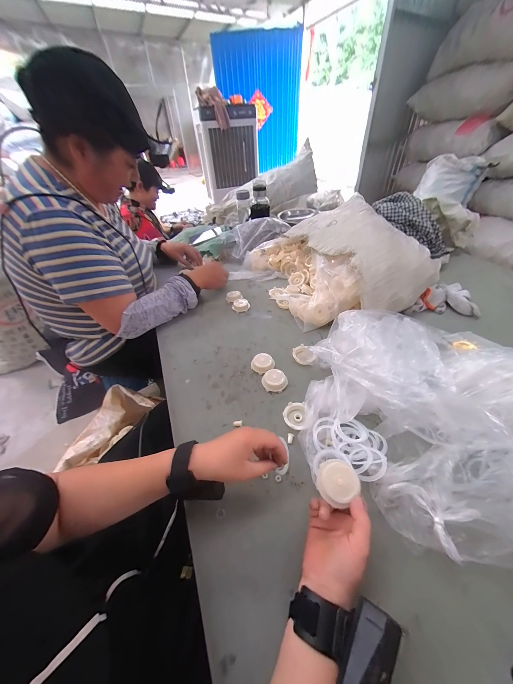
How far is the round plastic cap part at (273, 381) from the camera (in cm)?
50.4
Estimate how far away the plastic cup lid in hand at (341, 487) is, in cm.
30.4
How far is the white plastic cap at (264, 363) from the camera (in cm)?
54.1
